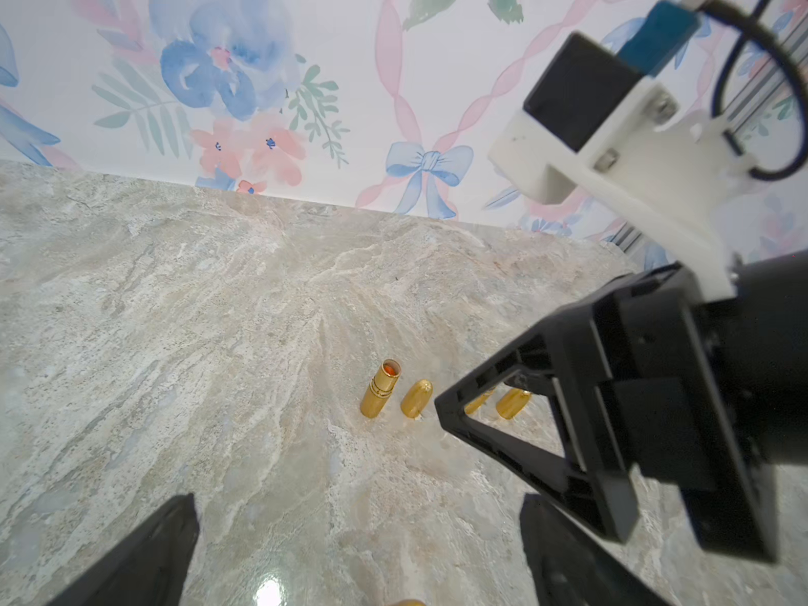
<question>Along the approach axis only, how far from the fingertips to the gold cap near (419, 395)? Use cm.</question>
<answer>That'd be 17.2 cm.</answer>
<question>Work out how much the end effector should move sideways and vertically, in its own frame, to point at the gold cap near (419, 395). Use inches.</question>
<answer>In the tool frame, pointing the fingers straight at the gold cap near (419, 395) calls for a shift of 2.0 in to the right and 4.2 in down.</answer>
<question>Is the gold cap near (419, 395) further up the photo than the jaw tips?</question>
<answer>Yes.</answer>
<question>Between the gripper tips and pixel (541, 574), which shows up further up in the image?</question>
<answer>The gripper tips are further up in the image.</answer>
